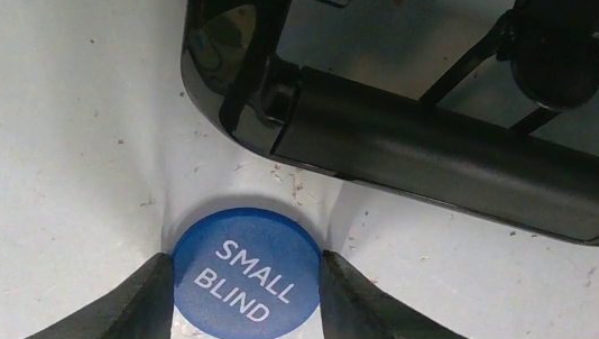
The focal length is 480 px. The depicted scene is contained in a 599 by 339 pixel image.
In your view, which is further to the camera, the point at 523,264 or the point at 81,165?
the point at 523,264

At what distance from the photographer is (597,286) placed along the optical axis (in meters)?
0.162

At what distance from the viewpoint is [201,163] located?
13.4 cm

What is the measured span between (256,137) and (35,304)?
0.326 ft

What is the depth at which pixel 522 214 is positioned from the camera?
0.126 metres

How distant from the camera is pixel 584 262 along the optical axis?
15.8 cm

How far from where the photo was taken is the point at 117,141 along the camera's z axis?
13.0cm

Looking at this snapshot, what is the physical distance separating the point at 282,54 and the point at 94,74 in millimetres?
49

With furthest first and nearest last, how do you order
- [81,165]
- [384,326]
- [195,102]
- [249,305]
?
1. [249,305]
2. [81,165]
3. [195,102]
4. [384,326]

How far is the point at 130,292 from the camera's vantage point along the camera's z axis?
4.01 inches

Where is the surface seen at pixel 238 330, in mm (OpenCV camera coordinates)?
(-20, 53, 155)

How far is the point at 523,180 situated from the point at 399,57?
0.042 metres

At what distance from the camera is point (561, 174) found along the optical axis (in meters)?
0.119

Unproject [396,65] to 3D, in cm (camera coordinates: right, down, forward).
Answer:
(2.4, -2.6, 12.9)

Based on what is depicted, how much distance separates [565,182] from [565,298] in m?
0.063

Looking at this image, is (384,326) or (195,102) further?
(195,102)

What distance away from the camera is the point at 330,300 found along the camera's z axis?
0.408ft

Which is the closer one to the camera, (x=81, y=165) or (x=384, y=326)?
(x=384, y=326)

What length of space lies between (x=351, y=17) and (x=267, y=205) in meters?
0.056

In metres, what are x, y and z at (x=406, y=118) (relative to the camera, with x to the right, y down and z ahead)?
(0.023, -0.011, 0.111)

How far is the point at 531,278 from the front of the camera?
0.159m

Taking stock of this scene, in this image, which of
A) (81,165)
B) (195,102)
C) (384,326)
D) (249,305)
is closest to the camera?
(384,326)
